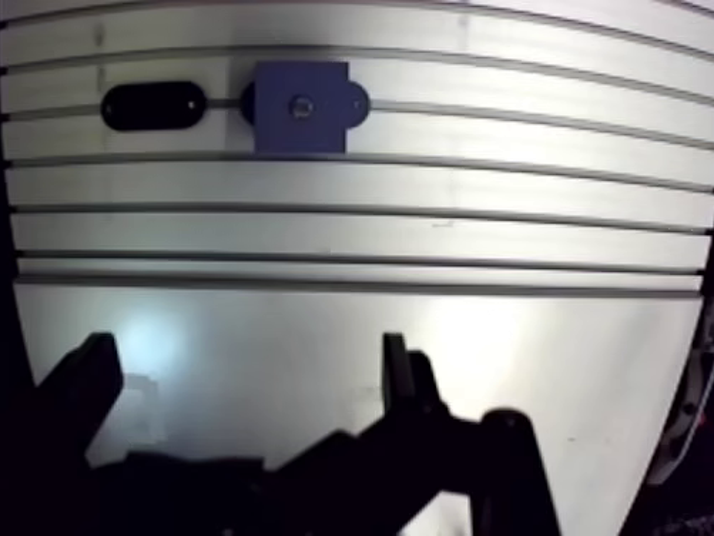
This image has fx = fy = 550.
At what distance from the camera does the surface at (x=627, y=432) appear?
24.4 in.
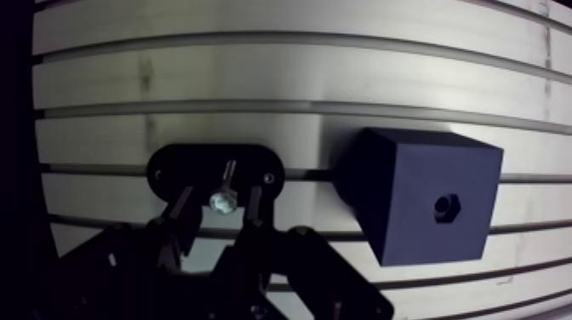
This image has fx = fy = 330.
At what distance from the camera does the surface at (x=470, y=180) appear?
6.7 in.
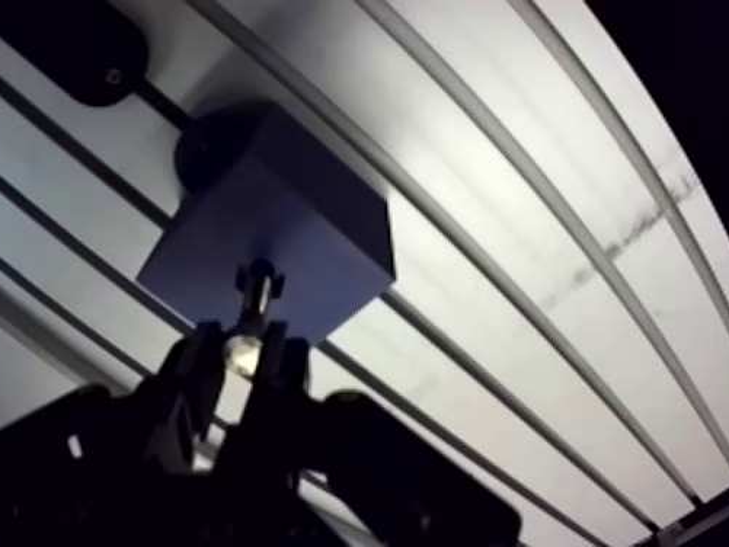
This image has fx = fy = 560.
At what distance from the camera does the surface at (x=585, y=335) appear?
12.5 in.
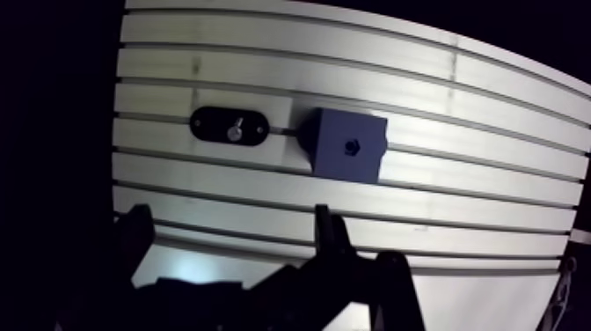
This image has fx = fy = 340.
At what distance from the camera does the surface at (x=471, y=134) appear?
17.0 in.
